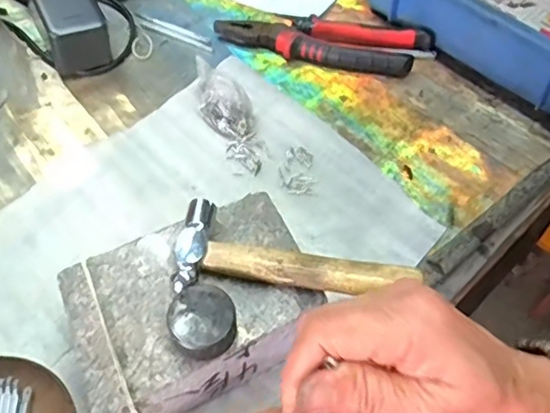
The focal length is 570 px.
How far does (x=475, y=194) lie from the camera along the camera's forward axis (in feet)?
1.589

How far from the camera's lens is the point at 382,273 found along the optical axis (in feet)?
1.152

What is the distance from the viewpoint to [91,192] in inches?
17.96

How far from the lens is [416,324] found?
0.225 metres

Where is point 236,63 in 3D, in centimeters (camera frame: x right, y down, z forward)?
(-3.8, -14.2, 56.4)

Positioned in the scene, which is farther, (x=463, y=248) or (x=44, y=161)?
(x=44, y=161)

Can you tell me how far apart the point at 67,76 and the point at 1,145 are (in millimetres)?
98

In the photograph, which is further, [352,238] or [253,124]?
[253,124]

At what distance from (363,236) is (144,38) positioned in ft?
1.040

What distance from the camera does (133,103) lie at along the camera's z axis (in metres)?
0.536

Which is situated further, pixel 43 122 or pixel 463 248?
pixel 43 122

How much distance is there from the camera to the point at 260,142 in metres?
0.511

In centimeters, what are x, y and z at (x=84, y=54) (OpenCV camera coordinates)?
(-18.1, -14.4, 53.9)

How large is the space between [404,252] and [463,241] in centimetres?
4.5

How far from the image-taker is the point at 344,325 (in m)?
0.229

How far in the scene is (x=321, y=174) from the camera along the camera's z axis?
49.2cm

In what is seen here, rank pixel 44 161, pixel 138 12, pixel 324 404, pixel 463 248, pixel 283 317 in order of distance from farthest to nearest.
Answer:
pixel 138 12 → pixel 44 161 → pixel 463 248 → pixel 283 317 → pixel 324 404

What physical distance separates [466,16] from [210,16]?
269 millimetres

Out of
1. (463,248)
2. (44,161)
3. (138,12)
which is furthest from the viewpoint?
(138,12)

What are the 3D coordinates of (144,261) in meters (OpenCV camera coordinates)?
(-0.083, 0.035, 0.371)

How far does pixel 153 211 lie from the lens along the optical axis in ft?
1.493

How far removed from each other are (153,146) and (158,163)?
2.2 centimetres

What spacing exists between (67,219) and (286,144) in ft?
0.635
